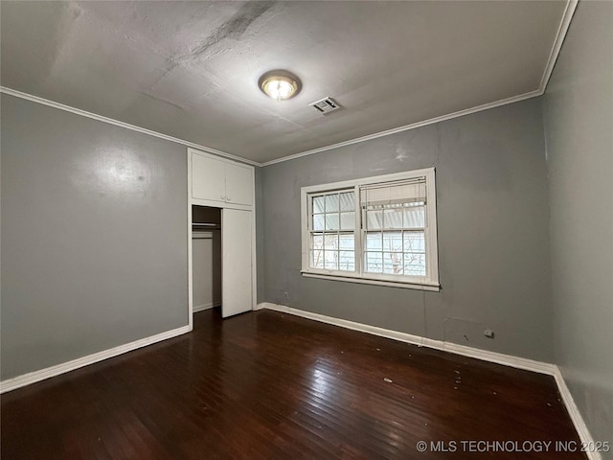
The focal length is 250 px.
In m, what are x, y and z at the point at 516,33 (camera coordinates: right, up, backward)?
(1.46, 1.36, -1.74)

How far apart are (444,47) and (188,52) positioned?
1928 millimetres

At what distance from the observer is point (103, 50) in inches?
73.0

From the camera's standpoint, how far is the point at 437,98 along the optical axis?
258 cm

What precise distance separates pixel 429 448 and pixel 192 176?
155 inches

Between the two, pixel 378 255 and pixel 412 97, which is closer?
pixel 412 97

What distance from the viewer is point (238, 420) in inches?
73.5

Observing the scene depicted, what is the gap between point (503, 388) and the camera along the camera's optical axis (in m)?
2.18

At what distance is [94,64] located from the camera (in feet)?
6.57

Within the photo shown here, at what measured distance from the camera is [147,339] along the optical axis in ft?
10.5

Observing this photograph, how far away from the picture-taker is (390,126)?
3.23 meters

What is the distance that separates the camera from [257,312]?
4504 mm

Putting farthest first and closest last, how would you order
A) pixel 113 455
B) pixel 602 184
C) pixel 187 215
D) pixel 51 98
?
pixel 187 215 → pixel 51 98 → pixel 113 455 → pixel 602 184

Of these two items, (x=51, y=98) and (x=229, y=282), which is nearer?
(x=51, y=98)

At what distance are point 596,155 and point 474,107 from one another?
5.78 feet

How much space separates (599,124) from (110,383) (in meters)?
4.02

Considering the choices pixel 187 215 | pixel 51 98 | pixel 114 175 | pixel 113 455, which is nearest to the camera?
pixel 113 455

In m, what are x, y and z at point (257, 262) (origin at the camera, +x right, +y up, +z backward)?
(-0.93, -0.61, -4.73)

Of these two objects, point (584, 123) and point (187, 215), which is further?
point (187, 215)

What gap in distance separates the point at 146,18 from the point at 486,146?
3213 millimetres

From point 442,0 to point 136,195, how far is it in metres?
3.51

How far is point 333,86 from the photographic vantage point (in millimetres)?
2363

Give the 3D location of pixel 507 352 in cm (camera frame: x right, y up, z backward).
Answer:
(207, -126, -259)
